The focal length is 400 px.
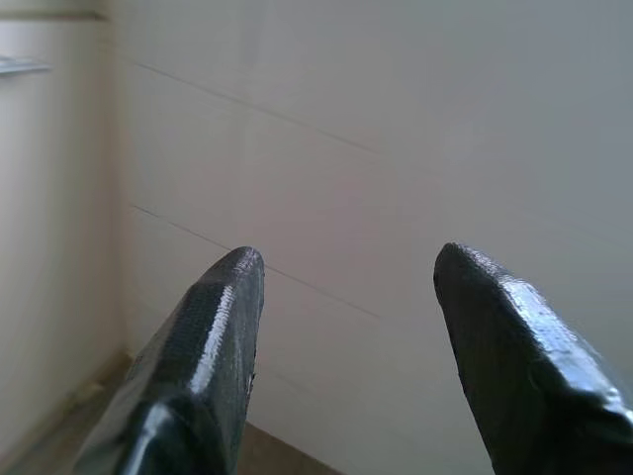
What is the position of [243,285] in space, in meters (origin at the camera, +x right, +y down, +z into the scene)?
(-0.014, 0.010, 0.079)

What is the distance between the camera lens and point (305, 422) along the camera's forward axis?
33.46 inches

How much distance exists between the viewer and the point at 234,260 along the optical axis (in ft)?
0.29

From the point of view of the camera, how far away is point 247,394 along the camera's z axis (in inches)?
3.25

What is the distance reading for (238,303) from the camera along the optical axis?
0.07 meters

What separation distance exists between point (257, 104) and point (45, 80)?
259 millimetres

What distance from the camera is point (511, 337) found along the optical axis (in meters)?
0.06

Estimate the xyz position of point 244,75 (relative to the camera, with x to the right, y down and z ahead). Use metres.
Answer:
(-0.097, -0.211, 0.537)

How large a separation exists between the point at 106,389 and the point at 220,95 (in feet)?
2.40

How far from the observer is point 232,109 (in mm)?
568

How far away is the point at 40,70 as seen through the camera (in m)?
0.48

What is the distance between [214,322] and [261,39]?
512mm

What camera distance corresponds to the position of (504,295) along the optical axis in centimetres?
7.1

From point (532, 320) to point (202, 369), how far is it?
0.172 feet

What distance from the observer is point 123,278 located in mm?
828

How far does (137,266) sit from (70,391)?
0.30 m

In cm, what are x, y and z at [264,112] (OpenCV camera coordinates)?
(-7.2, -16.6, 55.1)
